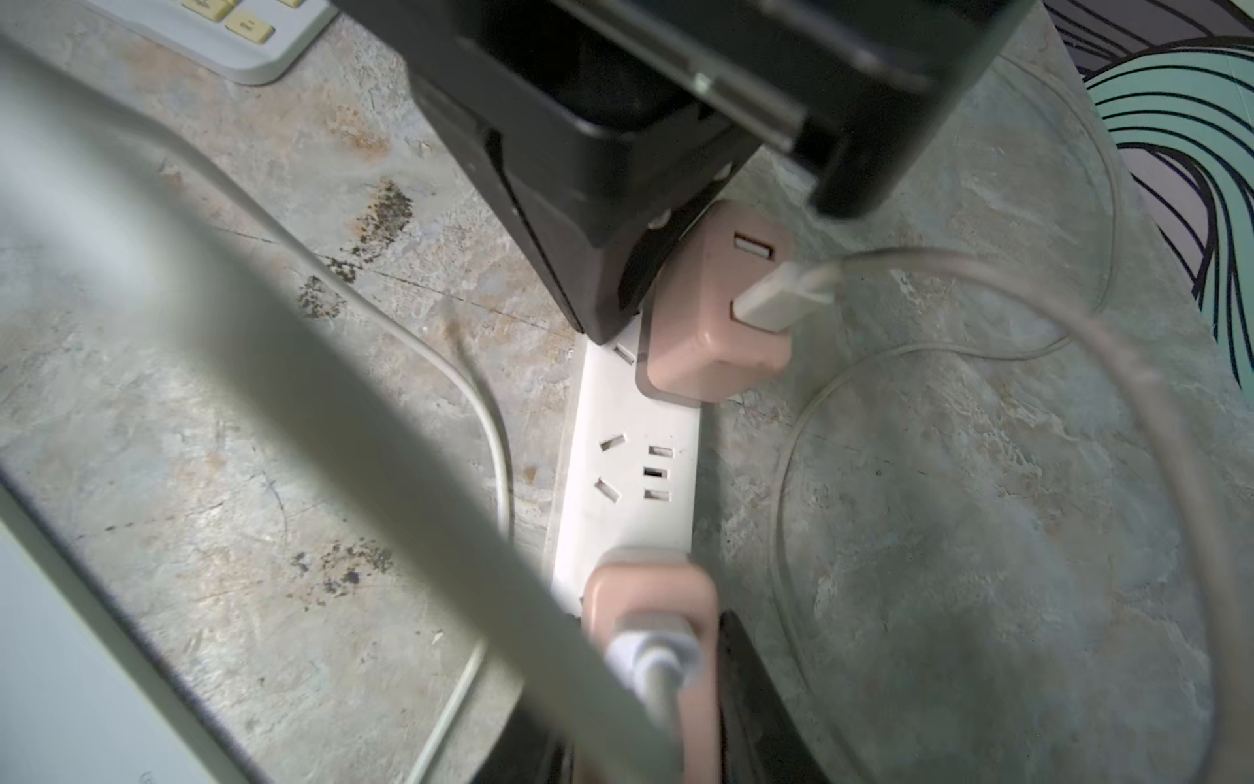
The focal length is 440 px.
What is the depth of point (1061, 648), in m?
0.179
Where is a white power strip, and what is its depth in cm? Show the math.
Pixel: (629, 496)
Opposite edges: (568, 460), (695, 477)
Apparent size = sqrt((695 - 568)^2 + (477 - 460)^2) = 128 px
Actual size: about 3.9 cm
Distance = focal length * actual size / apparent size = 440 * 3.9 / 128 = 13.4 cm
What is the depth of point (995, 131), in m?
0.246
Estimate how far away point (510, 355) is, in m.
0.160
